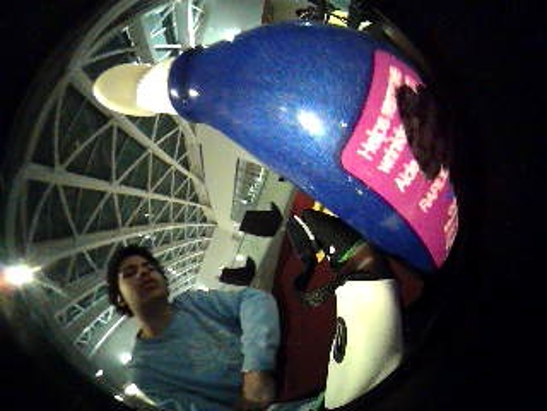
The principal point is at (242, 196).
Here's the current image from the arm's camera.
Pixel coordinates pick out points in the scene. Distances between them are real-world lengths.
distance the point at (276, 221) to the point at (139, 285):
1788 millimetres
depth to the point at (183, 300):
401 millimetres
range to the point at (188, 309):
361 millimetres
farther of the point at (240, 291) and the point at (267, 312):
The point at (240, 291)
point-to-point distance the point at (183, 300)–the point at (253, 305):
303 millimetres
the point at (139, 285) depth from viewpoint:
293 millimetres
